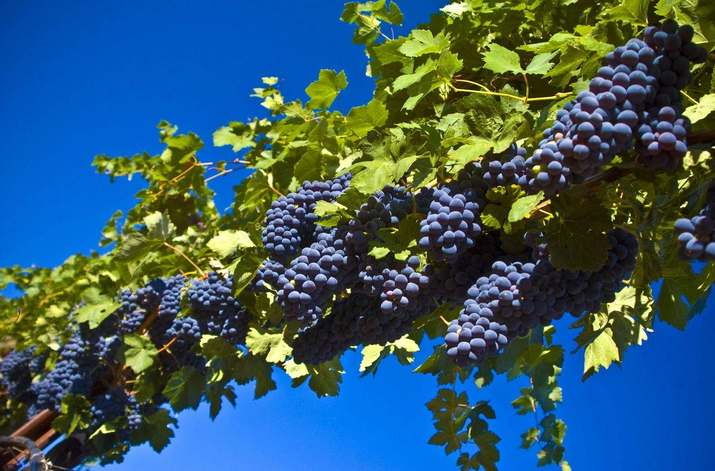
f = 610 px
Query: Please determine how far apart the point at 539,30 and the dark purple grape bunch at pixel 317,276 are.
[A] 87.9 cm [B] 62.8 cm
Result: [B]
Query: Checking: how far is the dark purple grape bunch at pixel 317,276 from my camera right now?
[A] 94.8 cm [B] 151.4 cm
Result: [A]
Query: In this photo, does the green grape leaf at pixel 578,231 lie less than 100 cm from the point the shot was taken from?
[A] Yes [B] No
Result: [A]
